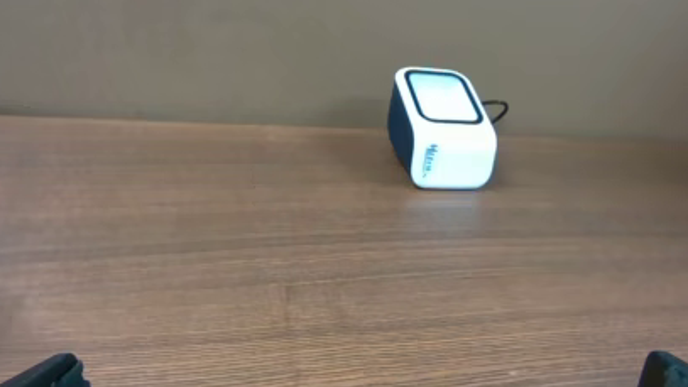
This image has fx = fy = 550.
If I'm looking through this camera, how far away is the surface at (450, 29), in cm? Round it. It's about 63 centimetres away.
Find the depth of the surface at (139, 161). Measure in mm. Looks like 515 millimetres.
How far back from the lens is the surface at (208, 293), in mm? Maybe 374 millimetres.
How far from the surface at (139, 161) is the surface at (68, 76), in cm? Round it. Around 14 centimetres, point to point.
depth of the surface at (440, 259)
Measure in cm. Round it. Roughly 44 centimetres.
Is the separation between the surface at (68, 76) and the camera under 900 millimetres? yes
